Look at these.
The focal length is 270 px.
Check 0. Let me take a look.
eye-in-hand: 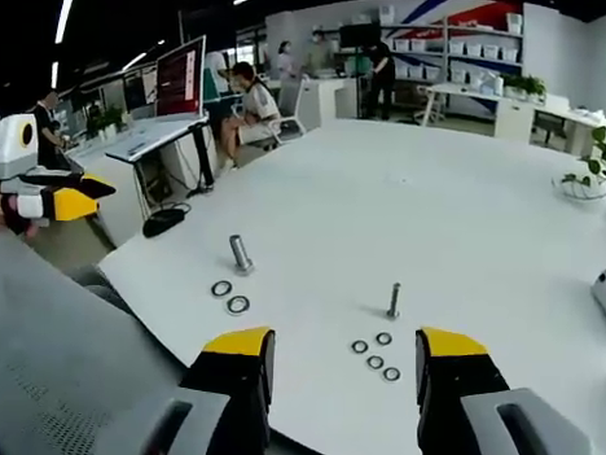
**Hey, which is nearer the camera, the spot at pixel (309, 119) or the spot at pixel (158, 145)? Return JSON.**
{"estimate": "spot at pixel (158, 145)"}

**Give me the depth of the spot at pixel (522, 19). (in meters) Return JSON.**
{"estimate_m": 2.69}

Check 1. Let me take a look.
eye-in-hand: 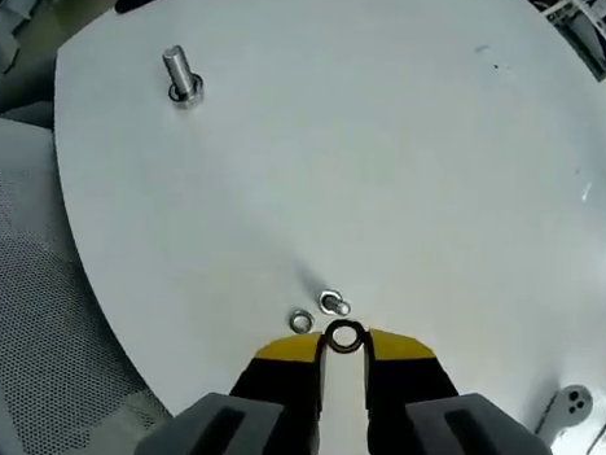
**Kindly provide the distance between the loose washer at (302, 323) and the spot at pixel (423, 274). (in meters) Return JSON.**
{"estimate_m": 0.11}

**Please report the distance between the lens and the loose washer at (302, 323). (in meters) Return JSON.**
{"estimate_m": 0.20}

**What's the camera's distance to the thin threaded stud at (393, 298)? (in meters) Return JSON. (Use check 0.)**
{"estimate_m": 0.30}

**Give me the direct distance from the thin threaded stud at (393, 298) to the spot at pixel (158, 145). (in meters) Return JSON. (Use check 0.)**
{"estimate_m": 0.64}

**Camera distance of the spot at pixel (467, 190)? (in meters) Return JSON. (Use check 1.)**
{"estimate_m": 0.24}

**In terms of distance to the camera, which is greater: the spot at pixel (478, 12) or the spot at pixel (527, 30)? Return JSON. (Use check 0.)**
{"estimate": "spot at pixel (478, 12)"}

